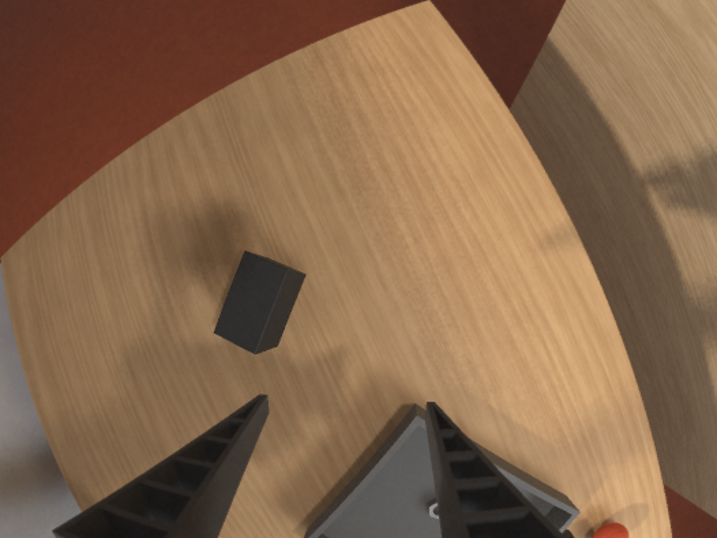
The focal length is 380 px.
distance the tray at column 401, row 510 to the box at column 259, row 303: 24 centimetres
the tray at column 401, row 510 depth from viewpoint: 31 centimetres
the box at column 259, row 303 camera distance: 29 centimetres
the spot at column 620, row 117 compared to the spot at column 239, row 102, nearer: the spot at column 239, row 102
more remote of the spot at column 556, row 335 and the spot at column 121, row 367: the spot at column 121, row 367
